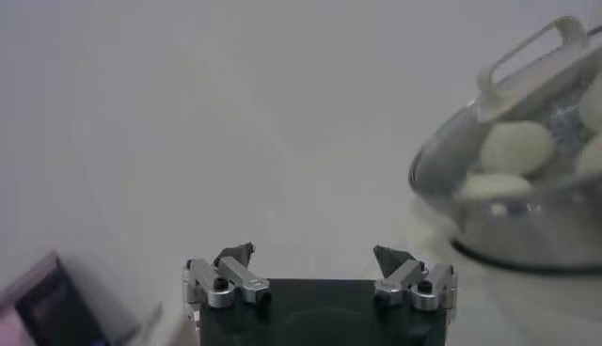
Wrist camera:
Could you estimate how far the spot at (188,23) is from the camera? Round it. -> 0.54 m
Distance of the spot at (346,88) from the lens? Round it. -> 0.55 m
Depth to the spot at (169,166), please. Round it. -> 0.58 m
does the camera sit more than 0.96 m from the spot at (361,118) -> no
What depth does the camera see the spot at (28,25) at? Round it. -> 0.55 m
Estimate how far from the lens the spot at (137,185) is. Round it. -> 0.58 m
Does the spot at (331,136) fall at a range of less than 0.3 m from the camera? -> no
